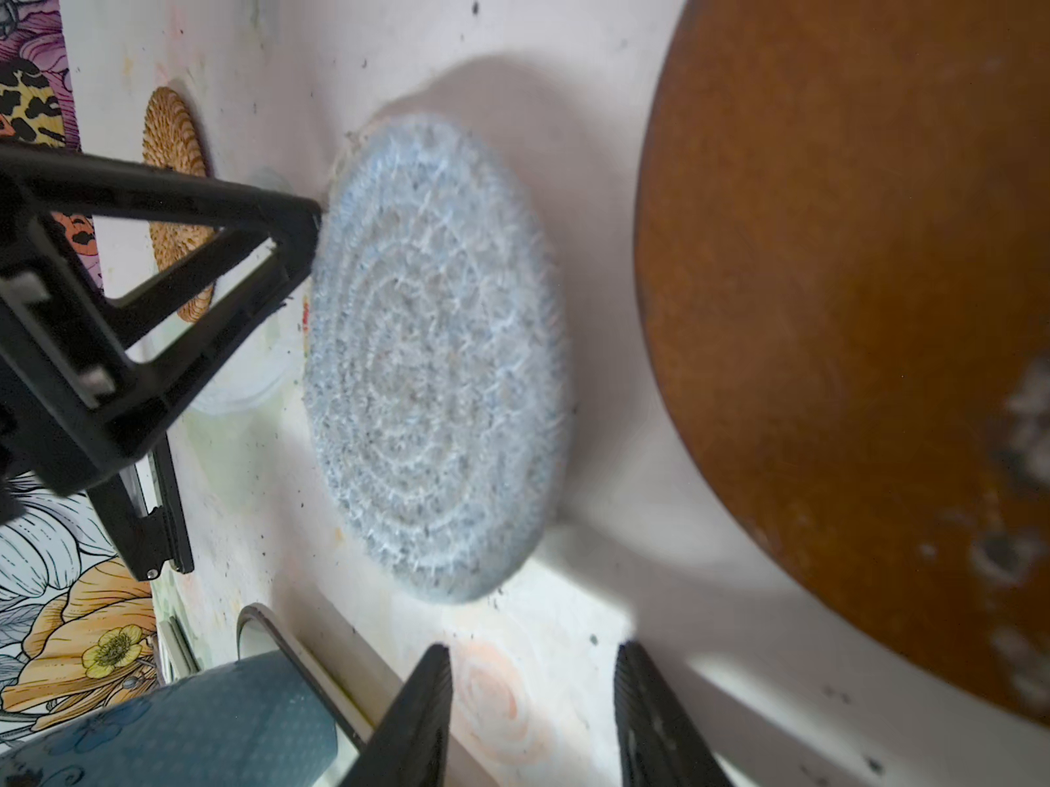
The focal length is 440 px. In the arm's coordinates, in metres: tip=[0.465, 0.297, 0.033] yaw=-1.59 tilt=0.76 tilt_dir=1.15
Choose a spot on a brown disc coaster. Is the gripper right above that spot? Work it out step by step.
Brown disc coaster: at (904, 340)
Going straight down, the gripper lands at: (570, 631)
Offset right in the picture ≈ 0.054 m
Offset up in the picture ≈ 0.066 m
Picture right, in the arm's axes = (cos(yaw), sin(yaw)) = (cos(-1.59), sin(-1.59)) = (-0.019, -1.000)
Picture up, in the arm's axes = (-sin(yaw), cos(yaw)) = (1.000, -0.019)
Move = offset right * picture right + offset up * picture up = 0.054 * (-0.019, -1.000) + 0.066 * (1.000, -0.019) = (0.065, -0.055) m
Goal = tip + move = (0.465, 0.297) + (0.065, -0.055) = (0.530, 0.242) m
Distance to move = sqrt(0.065^2 + (-0.055)^2) = 0.085 m
Lined up (within 0.02 m)? 0.085 >= 0.02, so no
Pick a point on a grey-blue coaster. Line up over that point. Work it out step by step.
Grey-blue coaster: at (434, 355)
Going straight down, the gripper lands at: (570, 631)
Offset right in the picture ≈ -0.025 m
Offset up in the picture ≈ 0.062 m
Picture right, in the arm's axes = (cos(yaw), sin(yaw)) = (cos(-1.59), sin(-1.59)) = (-0.019, -1.000)
Picture up, in the arm's axes = (-sin(yaw), cos(yaw)) = (1.000, -0.019)
Move = offset right * picture right + offset up * picture up = -0.025 * (-0.019, -1.000) + 0.062 * (1.000, -0.019) = (0.062, 0.024) m
Goal = tip + move = (0.465, 0.297) + (0.062, 0.024) = (0.527, 0.321) m
Distance to move = sqrt(0.062^2 + 0.024^2) = 0.066 m
Lined up before moving (within 0.02 m)? 0.066 >= 0.02, so no
